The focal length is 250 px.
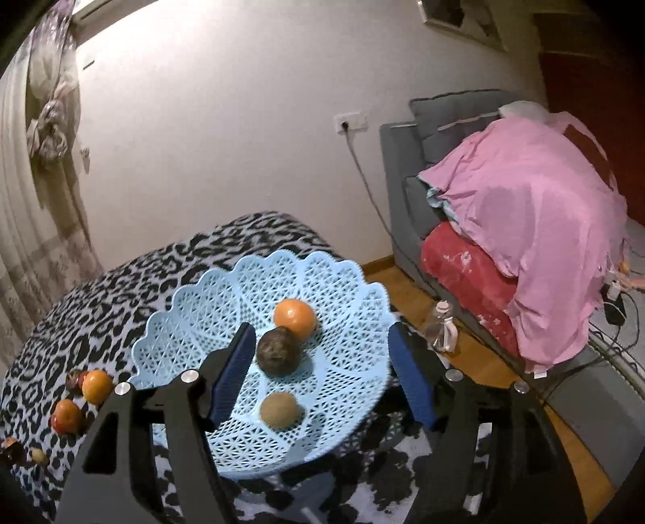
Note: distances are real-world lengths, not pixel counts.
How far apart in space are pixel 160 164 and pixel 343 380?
122.0cm

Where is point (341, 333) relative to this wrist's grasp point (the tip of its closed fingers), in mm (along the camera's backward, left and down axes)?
(-77, -18, 23)

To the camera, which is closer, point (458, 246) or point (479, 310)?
point (479, 310)

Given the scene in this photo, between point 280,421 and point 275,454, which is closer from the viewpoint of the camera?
point 275,454

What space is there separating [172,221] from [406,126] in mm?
1281

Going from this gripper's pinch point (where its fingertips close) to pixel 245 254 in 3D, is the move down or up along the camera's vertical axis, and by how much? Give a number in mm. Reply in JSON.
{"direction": "up", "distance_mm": 53}

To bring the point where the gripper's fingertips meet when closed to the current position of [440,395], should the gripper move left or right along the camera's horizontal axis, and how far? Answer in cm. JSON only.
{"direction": "right", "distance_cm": 3.9}

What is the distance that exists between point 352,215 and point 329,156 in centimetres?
34.3

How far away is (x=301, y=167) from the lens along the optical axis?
1.16m

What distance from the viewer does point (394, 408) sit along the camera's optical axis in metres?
0.15

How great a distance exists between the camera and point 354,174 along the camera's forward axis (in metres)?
1.25

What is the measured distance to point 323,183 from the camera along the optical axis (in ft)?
4.01

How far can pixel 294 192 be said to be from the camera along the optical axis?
1.20 m

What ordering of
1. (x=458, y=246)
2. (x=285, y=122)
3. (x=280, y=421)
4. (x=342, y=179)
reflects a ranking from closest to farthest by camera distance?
1. (x=280, y=421)
2. (x=458, y=246)
3. (x=285, y=122)
4. (x=342, y=179)

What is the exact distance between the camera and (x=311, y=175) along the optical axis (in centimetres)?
118.5

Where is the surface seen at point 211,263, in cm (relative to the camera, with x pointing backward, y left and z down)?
(-38.3, 17.7, -0.2)

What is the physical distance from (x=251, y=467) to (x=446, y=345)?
3.221 feet

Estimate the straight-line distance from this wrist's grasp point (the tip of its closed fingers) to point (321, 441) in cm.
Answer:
6.2

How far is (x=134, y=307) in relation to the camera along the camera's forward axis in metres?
0.30

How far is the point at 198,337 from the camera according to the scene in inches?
8.64

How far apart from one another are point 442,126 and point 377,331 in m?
1.25

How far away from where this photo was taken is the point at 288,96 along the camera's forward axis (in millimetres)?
986

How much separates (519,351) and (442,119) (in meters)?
1.09

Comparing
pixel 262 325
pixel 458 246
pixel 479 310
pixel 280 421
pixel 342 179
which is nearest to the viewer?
pixel 280 421

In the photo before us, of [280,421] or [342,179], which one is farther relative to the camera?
[342,179]

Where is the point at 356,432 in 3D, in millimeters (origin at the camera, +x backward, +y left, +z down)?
(-140, -25, 114)

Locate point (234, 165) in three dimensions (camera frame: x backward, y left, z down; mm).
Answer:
(-1053, 399, -468)
